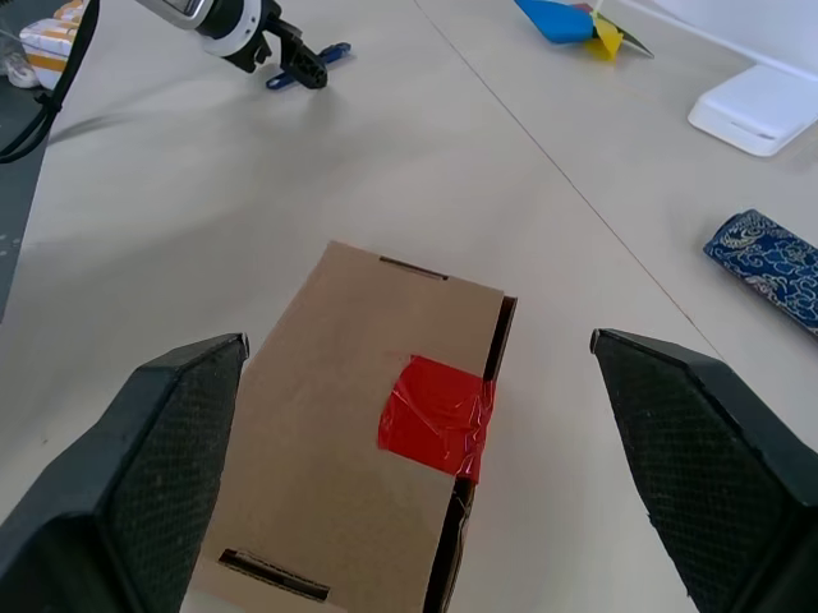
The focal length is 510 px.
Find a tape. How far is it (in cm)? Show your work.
Position in the image: (437, 411)
Endpoints: (389, 399), (485, 433)
Span in the image = √((485 − 389)² + (433 − 399)²) = 102 px
Physical span ≈ 3.7 cm
Depth = focal length × physical span / span in the image = 510 × 3.7 / 102 = 18.5 cm
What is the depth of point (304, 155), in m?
0.40
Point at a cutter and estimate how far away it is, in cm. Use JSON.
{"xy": [336, 52], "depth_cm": 51.0}
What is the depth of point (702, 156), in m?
0.45
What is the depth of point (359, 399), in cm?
19.0
